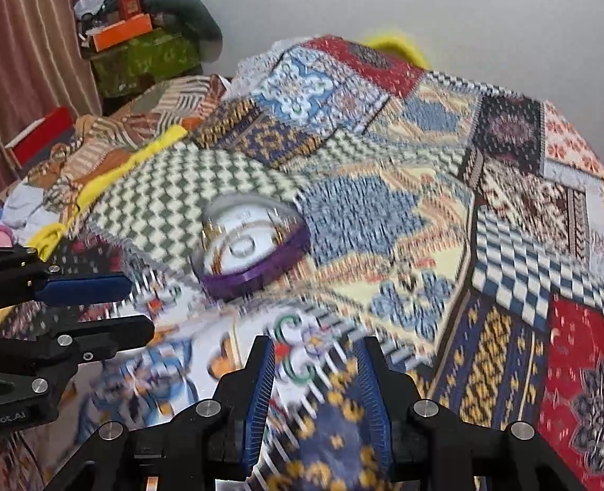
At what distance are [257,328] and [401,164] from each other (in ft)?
0.876

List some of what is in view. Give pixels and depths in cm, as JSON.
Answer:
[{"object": "cluttered green box", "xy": [136, 56], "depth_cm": 118.8}]

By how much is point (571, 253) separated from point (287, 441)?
43.1cm

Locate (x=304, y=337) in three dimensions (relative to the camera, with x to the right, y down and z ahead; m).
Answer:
(0.001, 0.057, 0.198)

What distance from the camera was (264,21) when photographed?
1.288m

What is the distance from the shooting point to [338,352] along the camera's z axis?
19.3cm

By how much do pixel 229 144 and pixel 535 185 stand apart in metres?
0.496

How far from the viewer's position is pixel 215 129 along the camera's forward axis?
0.461 meters

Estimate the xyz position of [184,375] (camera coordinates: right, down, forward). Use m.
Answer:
(-0.075, 0.080, 0.184)

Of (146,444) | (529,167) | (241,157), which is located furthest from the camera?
(529,167)

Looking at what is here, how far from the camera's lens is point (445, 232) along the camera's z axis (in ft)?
0.837

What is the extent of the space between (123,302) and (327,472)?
0.225 meters

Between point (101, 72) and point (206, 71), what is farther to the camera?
point (206, 71)

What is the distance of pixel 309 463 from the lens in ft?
0.471

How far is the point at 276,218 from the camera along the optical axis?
0.943 ft

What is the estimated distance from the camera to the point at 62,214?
2.004 feet

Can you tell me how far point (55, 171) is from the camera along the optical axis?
707 mm

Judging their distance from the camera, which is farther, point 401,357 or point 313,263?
point 313,263
